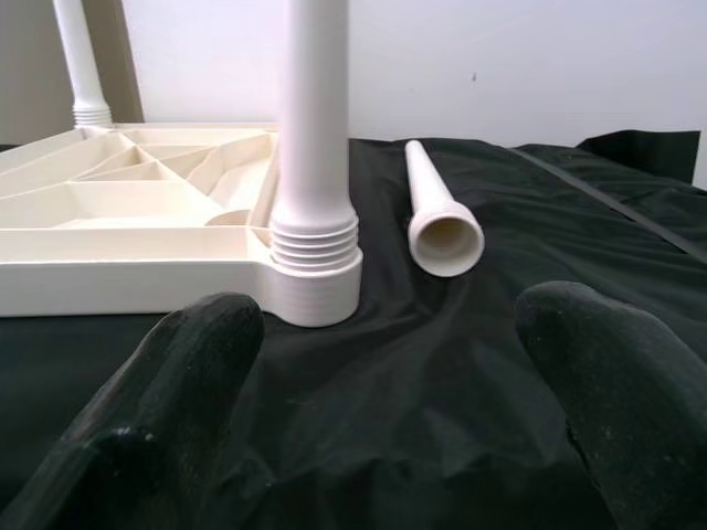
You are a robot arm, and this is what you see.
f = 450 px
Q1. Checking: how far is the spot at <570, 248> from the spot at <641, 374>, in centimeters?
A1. 29 centimeters

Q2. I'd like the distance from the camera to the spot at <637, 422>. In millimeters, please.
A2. 63 millimeters

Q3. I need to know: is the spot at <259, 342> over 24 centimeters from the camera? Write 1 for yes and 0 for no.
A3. 0

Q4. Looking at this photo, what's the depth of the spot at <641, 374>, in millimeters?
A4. 64 millimeters

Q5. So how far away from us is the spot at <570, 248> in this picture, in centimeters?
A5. 33 centimeters

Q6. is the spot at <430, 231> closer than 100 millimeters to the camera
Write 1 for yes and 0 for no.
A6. 0

